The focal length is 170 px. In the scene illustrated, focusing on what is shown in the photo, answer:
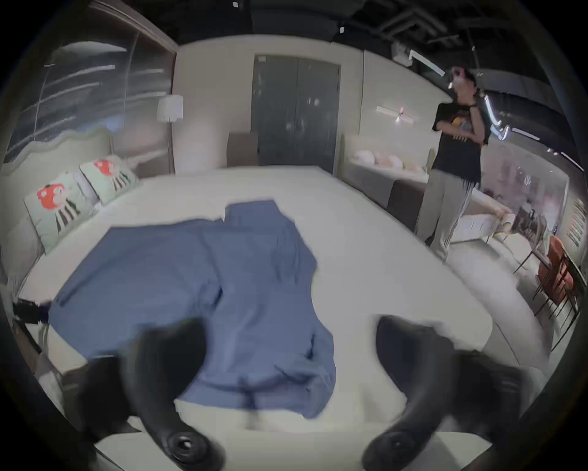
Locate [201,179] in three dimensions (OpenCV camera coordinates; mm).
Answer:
(-575, -354, 945)

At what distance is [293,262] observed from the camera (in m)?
0.321

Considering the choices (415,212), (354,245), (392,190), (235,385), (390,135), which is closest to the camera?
(235,385)

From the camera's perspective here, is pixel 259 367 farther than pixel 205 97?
No

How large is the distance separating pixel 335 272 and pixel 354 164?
2537 mm

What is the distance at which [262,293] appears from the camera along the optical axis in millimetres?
258

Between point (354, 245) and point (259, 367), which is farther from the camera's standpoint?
point (354, 245)

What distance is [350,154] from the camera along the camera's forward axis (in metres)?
2.601

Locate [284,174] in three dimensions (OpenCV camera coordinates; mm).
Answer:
(-62, -391, 1053)

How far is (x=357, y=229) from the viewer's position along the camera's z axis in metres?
0.475

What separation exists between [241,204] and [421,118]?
426.9 centimetres

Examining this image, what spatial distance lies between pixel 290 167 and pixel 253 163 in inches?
29.48

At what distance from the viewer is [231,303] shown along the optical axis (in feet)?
0.774

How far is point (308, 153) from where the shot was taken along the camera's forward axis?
2747mm

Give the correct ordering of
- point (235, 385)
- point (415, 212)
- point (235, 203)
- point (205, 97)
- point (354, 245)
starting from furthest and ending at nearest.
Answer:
1. point (205, 97)
2. point (415, 212)
3. point (235, 203)
4. point (354, 245)
5. point (235, 385)

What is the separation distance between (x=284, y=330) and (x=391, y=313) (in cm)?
17.4

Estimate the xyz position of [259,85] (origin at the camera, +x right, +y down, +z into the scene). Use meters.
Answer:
(-0.536, -2.357, 2.014)

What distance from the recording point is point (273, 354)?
0.571 feet

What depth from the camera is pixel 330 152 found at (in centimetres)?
279.1

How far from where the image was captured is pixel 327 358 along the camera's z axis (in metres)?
0.172

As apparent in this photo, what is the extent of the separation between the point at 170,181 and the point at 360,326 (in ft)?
4.138

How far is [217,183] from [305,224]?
60.0cm

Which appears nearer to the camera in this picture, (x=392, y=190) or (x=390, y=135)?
(x=392, y=190)
